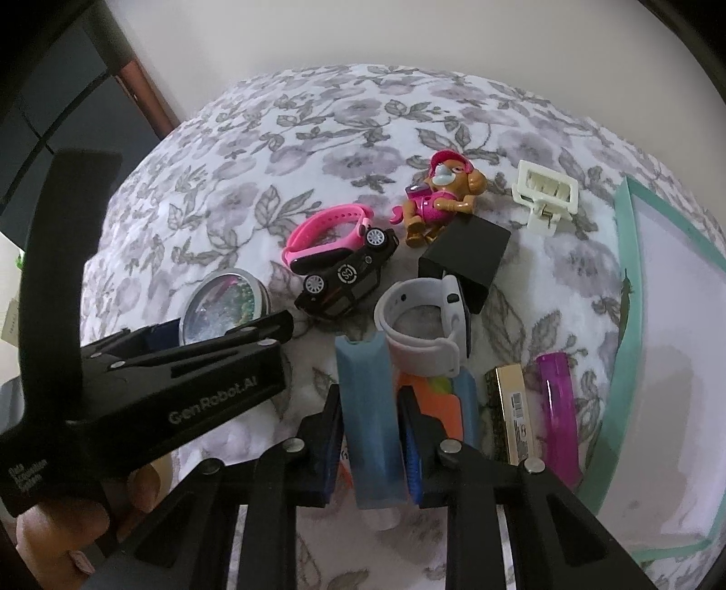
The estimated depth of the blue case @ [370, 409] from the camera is 0.092 m.
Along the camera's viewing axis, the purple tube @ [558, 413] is 0.121 m out.
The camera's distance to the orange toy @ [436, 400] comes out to 0.125 m.
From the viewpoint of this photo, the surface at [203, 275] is 0.211 m away.
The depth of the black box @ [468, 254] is 0.144 m.
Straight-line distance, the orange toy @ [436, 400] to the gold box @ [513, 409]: 0.040 m.
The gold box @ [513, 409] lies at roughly 0.119 m from the camera.
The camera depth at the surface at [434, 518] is 0.121 m.
